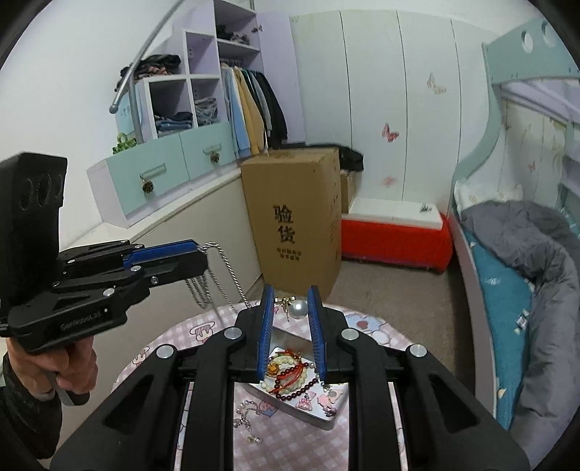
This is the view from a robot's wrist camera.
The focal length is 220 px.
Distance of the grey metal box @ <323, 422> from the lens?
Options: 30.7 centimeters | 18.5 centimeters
18.5 centimeters
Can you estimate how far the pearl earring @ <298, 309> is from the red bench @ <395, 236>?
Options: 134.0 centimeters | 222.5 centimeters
134.0 centimeters
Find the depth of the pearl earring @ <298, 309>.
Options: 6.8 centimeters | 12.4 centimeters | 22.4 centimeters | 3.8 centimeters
12.4 centimeters
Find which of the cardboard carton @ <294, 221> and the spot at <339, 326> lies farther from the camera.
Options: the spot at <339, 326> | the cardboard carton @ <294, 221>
the cardboard carton @ <294, 221>
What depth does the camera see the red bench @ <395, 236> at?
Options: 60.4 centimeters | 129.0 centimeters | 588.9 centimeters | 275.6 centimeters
129.0 centimeters
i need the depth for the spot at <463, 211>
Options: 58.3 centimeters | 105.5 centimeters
105.5 centimeters
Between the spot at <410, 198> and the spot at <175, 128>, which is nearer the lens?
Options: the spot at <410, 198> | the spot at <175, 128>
the spot at <175, 128>
